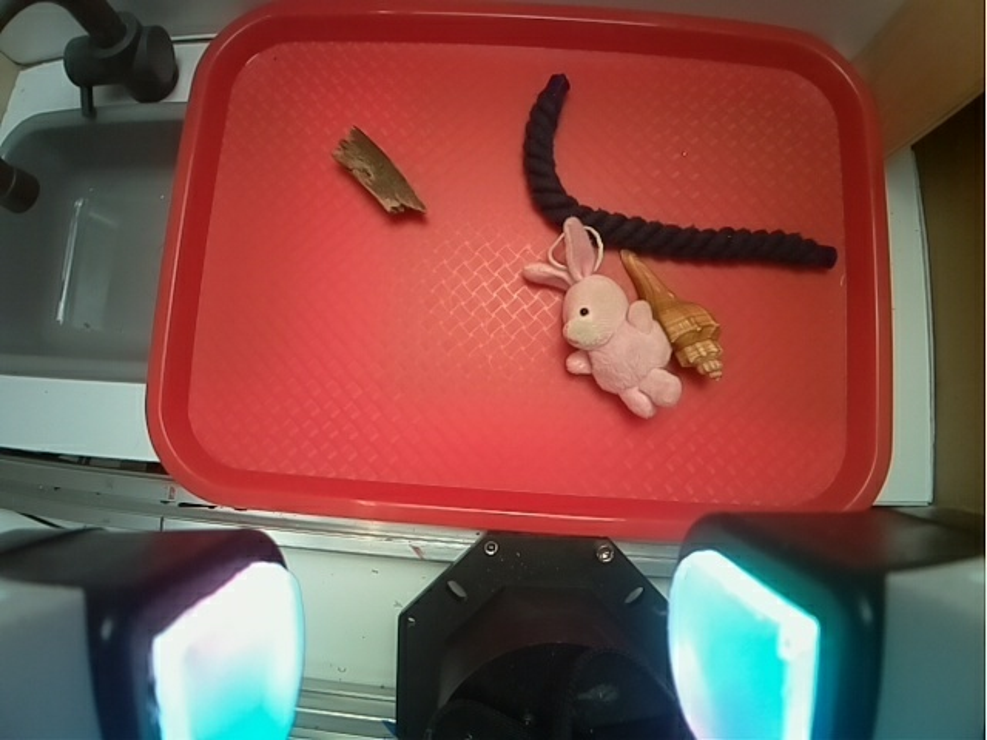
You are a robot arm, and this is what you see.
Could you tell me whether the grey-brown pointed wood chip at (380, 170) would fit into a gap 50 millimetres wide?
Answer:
yes
